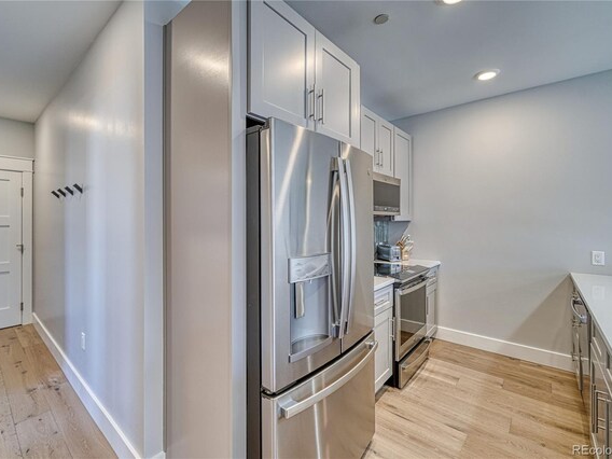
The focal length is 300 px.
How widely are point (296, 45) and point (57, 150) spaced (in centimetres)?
266

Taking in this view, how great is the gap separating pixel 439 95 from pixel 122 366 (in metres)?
3.49

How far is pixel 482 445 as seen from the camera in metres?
1.87

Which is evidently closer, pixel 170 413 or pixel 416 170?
pixel 170 413

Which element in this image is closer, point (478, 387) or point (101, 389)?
point (101, 389)

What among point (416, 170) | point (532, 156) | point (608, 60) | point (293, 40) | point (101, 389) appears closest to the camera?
point (293, 40)

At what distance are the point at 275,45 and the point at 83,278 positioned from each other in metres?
2.07

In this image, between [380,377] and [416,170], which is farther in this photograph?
[416,170]

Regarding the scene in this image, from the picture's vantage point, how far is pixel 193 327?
4.52ft

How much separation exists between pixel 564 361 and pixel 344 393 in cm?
257

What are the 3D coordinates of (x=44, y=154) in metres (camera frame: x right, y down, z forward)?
(-2.93, -0.84, 3.25)

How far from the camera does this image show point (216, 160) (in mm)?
1271

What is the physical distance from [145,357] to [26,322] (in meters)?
3.77

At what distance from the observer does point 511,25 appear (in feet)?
6.58

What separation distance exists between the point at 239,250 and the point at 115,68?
1.42 meters

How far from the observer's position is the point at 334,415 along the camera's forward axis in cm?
144

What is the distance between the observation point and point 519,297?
3.01 m

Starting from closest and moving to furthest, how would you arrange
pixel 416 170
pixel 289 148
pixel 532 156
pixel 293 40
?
1. pixel 289 148
2. pixel 293 40
3. pixel 532 156
4. pixel 416 170

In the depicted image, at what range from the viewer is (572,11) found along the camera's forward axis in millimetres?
1877

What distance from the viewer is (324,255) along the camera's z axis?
1384 mm

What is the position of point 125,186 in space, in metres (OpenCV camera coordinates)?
(-0.99, -0.23, 1.61)

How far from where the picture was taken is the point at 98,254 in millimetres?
1901

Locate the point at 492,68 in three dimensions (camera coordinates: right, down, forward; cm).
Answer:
(156, -135, 254)
